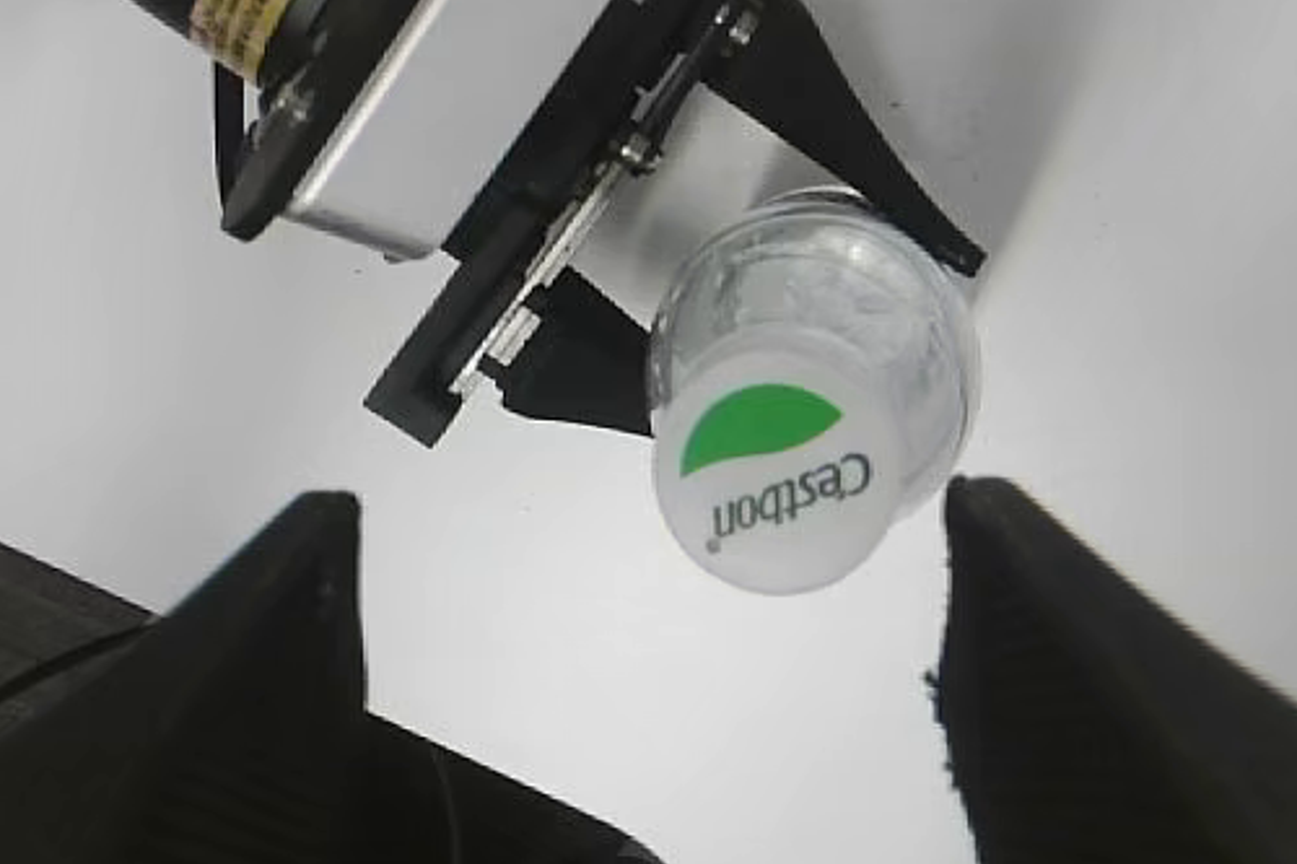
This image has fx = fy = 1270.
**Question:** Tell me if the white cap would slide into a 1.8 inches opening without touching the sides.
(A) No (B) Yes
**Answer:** B

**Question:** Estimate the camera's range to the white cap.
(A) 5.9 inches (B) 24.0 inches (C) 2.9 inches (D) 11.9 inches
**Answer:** A

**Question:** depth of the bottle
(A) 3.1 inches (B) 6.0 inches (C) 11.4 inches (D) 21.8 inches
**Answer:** B

